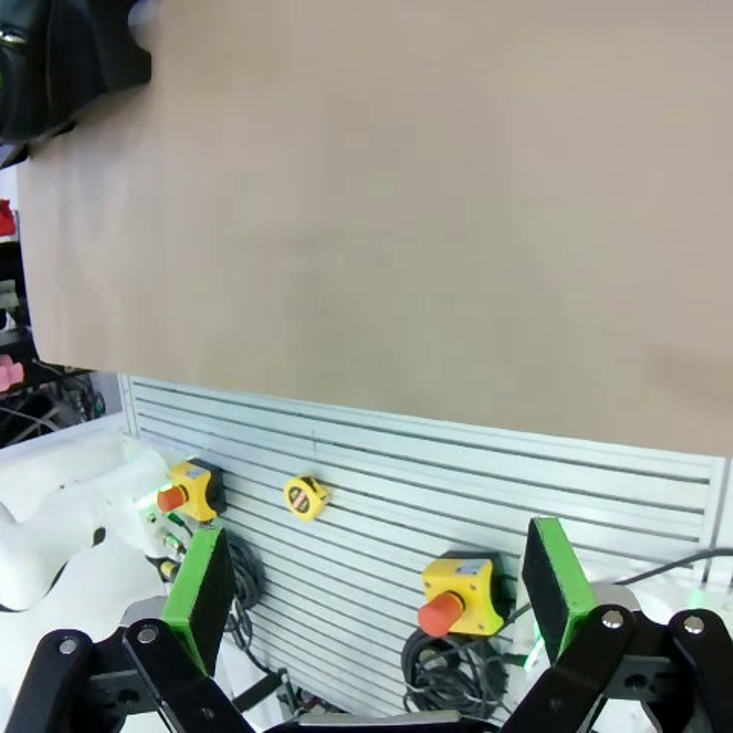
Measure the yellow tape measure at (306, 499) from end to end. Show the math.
Real span: about 5.9 cm
Edges: (289, 481), (319, 512)
Span in the image = sqrt((319 - 289)^2 + (512 - 481)^2) = 43 px
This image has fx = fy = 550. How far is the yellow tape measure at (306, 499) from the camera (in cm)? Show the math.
Depth = focal length * real span / span in the image = 550 * 5.9 / 43 = 75.5 cm
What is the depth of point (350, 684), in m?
0.805
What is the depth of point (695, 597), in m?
0.437
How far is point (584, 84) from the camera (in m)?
0.300
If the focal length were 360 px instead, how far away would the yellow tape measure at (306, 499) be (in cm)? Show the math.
Depth = focal length * real span / span in the image = 360 * 5.9 / 43 = 49.4 cm
